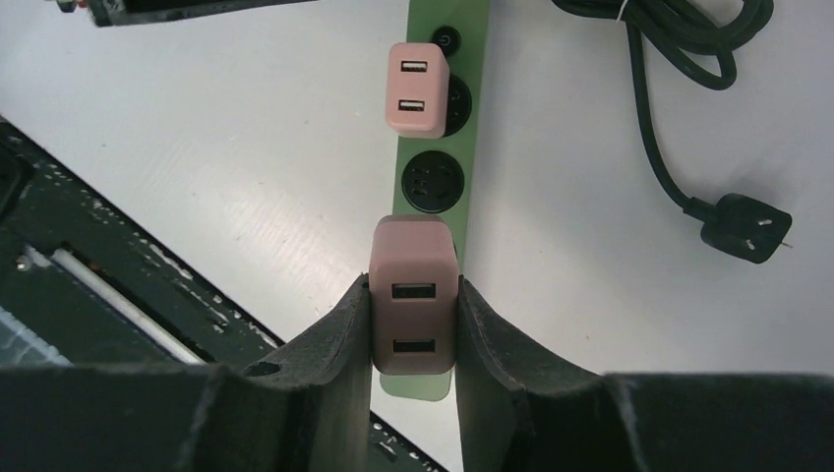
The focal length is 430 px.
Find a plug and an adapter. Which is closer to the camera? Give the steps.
Plug: at (745, 228), depth ≈ 24.1 cm
Adapter: at (412, 272), depth ≈ 12.0 cm
Depths: 12.0 < 24.1
Closer to the camera: adapter
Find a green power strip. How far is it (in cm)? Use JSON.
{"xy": [470, 20], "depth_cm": 23.5}
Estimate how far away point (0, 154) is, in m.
0.298
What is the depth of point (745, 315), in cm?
26.7
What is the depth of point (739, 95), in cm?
25.1
